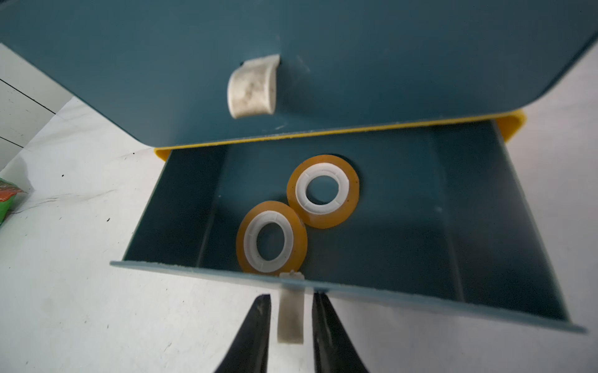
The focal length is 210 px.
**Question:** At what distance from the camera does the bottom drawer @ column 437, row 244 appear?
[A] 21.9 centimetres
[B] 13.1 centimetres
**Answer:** [B] 13.1 centimetres

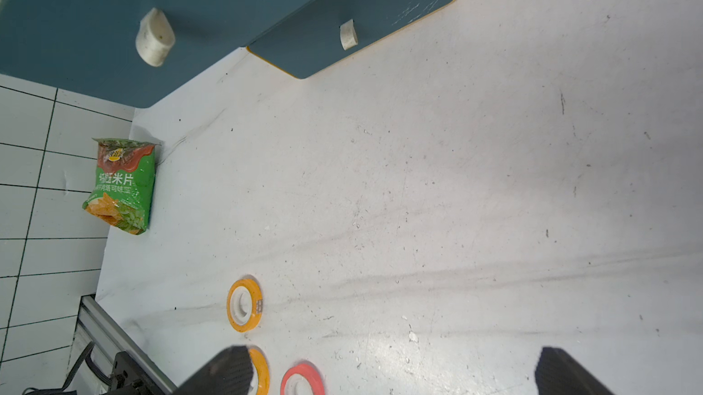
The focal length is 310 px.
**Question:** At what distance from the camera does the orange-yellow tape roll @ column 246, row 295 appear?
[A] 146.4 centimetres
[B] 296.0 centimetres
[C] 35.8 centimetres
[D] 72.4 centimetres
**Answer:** [C] 35.8 centimetres

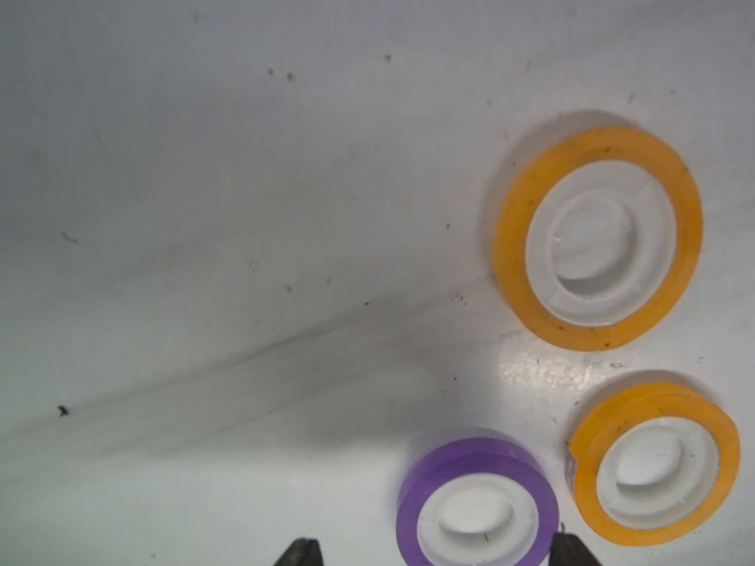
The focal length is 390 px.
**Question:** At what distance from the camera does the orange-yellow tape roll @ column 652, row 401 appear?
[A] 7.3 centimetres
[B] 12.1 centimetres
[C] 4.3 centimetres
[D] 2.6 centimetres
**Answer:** [B] 12.1 centimetres

